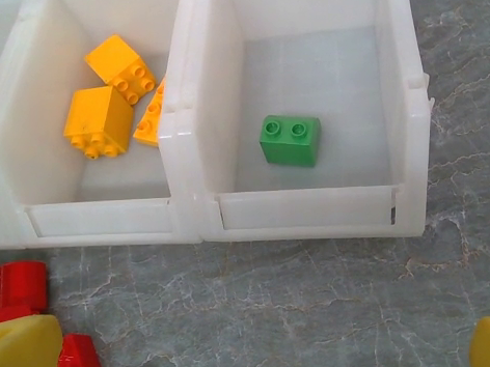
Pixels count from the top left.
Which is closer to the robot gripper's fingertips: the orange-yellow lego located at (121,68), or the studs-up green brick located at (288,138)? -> studs-up green brick
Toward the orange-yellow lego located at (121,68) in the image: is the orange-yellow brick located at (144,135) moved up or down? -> up
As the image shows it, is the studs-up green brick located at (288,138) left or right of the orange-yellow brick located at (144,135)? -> right
